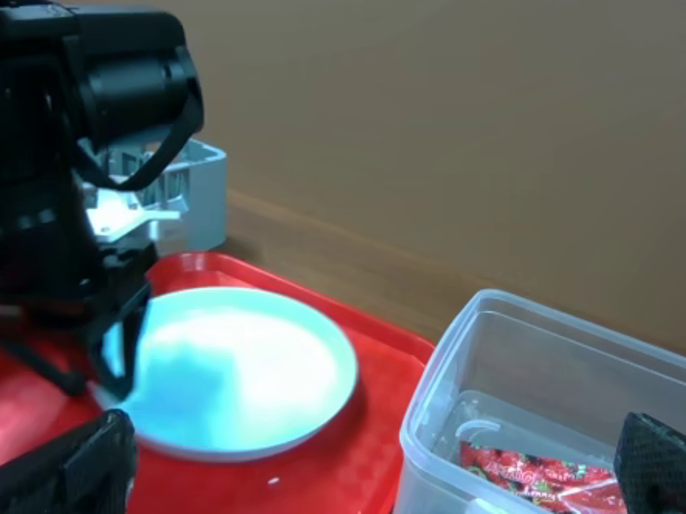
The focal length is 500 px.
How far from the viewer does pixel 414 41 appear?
1.827 feet

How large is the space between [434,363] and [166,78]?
207mm

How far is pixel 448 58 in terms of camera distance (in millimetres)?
545

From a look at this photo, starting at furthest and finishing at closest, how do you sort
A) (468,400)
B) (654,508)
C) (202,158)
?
(202,158) → (468,400) → (654,508)

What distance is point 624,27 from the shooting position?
0.458 metres

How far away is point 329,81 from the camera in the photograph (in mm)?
621

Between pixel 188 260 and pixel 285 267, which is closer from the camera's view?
pixel 188 260

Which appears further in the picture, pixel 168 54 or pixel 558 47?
pixel 558 47

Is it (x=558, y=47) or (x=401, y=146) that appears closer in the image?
(x=558, y=47)

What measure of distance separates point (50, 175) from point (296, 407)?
0.695ft

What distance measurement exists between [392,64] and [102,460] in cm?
56.2

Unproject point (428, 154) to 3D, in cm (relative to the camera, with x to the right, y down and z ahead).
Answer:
(10.2, -12.3, 59.2)

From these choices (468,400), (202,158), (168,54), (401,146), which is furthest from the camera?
(401,146)

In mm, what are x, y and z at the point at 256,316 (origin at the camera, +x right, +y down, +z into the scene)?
(-76, 53, 452)

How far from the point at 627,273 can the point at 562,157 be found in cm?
14.7

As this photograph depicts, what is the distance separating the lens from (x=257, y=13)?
0.637 metres

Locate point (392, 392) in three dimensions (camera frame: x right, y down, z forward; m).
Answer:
(0.040, 0.106, 0.394)

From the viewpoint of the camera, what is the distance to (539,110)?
51.8cm

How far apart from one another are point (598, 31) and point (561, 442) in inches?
15.11

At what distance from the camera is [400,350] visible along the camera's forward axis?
1.461 ft

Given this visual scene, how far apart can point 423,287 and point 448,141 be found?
171mm

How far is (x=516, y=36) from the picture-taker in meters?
0.506

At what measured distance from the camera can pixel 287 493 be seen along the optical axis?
30.0 centimetres
